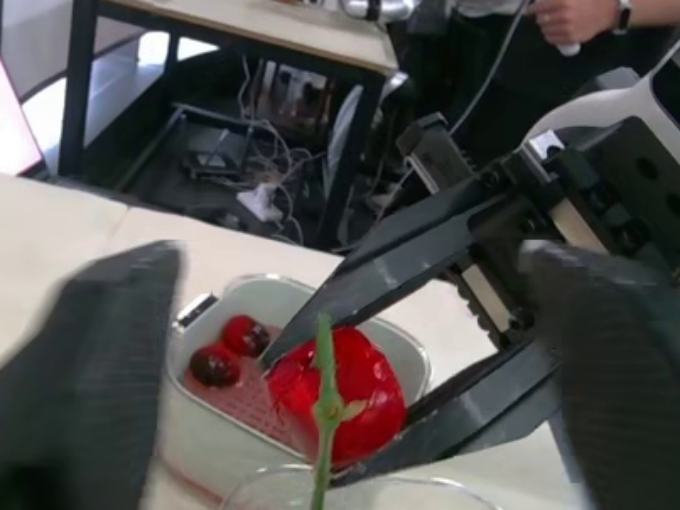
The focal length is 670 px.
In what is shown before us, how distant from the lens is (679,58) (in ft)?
0.451

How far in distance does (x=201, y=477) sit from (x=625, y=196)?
0.974ft

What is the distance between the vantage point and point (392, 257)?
0.469ft

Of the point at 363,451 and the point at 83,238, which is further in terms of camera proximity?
the point at 83,238

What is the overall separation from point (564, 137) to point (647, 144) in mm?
19

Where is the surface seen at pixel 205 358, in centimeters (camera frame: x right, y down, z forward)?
(-8.3, 6.4, 41.1)

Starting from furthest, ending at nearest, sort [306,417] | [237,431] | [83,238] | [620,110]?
[83,238]
[237,431]
[620,110]
[306,417]

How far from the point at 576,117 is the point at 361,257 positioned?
6.8 cm

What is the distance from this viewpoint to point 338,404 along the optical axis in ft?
0.361

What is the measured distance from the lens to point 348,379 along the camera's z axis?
0.403 ft

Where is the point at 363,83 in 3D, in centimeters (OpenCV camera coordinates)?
(5.4, -38.6, 148.0)

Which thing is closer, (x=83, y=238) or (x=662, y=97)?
(x=662, y=97)

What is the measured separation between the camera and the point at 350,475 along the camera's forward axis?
0.399ft

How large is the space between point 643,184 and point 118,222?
21.56 inches

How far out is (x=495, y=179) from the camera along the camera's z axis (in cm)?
16.2

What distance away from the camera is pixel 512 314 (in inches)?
6.48

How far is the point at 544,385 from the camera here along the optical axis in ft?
0.493

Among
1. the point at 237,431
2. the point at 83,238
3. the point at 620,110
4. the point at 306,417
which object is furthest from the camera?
the point at 83,238

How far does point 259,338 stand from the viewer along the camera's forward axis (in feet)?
1.486

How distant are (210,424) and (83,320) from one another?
290mm

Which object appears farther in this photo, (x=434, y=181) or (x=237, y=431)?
(x=237, y=431)

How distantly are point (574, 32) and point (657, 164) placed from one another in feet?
3.310

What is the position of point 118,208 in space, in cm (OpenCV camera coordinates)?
(-21.8, -4.6, 64.3)
